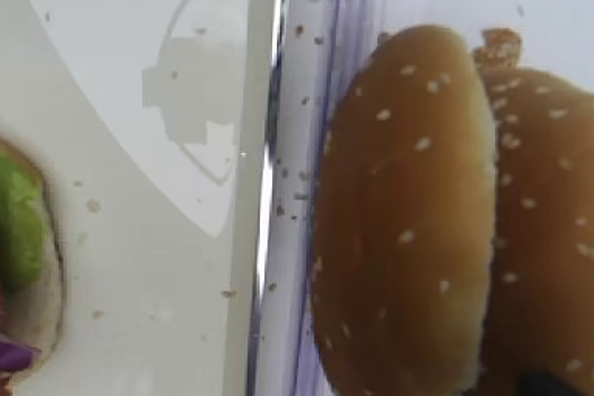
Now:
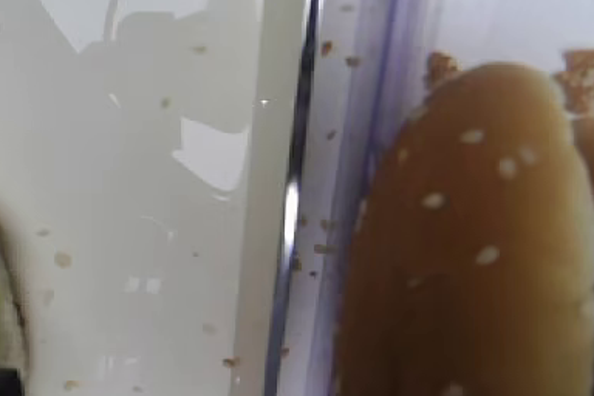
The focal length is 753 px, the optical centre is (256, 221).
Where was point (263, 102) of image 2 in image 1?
[251, 74]
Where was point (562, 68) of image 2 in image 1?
[481, 44]
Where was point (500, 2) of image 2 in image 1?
out of view
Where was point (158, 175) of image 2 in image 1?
[169, 134]
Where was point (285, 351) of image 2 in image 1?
[272, 286]
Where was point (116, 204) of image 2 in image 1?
[136, 159]
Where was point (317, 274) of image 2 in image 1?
[297, 217]
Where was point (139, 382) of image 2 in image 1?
[154, 312]
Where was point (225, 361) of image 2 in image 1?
[223, 292]
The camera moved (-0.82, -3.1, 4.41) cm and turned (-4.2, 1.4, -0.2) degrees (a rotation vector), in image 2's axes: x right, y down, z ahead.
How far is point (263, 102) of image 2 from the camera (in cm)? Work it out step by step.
Same point in image 1: (251, 74)
Lens distortion: small
Corrected for the turn = (251, 74) rotated by (4.2, -1.4, 0.2) degrees = (233, 16)
Parallax in y = 16 - 102 = -86 px
Pixels from centre = 16 - 221 = -205 px
Depth = (focal length × move down - pixels from centre × move ahead) / parallax = (753 × (-3.1) - (-205) × 4.41) / (-86) = (-2334.3 - (-904.05)) / (-86) = -1430.25 / (-86) = 16.6 cm
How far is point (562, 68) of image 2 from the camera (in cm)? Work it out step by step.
Same point in image 1: (481, 44)
Lens distortion: small
Corrected for the turn = (481, 44) rotated by (4.2, -1.4, 0.2) degrees = (466, -13)
Parallax in x = 466 - 562 = -96 px
Pixels from centre = 466 - 256 = 210 px
Depth = (focal length × move right - pixels from centre × move ahead) / parallax = (753 × (-0.82) - 210 × 4.41) / (-96) = (-617.46 - 926.1) / (-96) = -1543.56 / (-96) = 16.1 cm
